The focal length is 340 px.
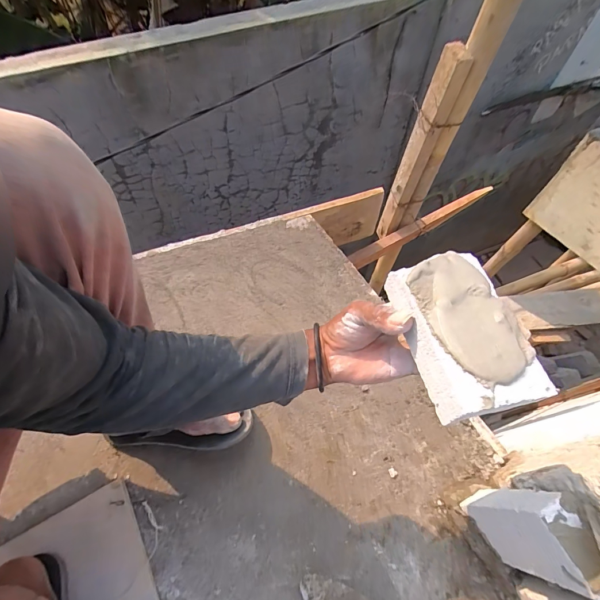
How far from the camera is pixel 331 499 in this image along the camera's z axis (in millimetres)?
517

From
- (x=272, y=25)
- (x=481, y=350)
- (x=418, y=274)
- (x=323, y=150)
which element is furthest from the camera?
(x=323, y=150)

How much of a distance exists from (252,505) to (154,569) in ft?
0.510

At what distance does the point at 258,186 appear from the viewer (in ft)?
7.511

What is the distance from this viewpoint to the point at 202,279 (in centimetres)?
71.6

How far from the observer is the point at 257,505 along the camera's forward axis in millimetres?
518

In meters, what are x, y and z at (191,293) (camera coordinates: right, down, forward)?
(-0.226, -0.013, 0.704)

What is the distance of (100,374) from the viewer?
0.273 m

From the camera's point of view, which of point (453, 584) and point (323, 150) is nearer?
point (453, 584)

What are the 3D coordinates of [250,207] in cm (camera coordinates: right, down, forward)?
(-35.4, -66.1, 240.3)

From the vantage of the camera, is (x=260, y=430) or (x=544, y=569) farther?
(x=260, y=430)

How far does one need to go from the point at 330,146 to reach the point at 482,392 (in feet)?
7.531

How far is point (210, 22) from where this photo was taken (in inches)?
55.29

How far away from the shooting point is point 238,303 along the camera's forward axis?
2.255ft

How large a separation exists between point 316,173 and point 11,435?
92.60 inches

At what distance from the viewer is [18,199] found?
0.212 metres

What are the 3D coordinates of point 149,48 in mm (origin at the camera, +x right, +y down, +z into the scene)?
(-649, -1085, 1458)

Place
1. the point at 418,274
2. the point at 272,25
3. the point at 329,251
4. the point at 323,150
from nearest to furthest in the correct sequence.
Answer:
the point at 418,274 → the point at 329,251 → the point at 272,25 → the point at 323,150

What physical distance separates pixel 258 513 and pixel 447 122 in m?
0.835

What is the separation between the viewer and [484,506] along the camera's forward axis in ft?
1.400

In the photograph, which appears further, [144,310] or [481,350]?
[144,310]

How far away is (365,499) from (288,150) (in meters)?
2.057

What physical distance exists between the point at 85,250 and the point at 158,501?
1.458 ft
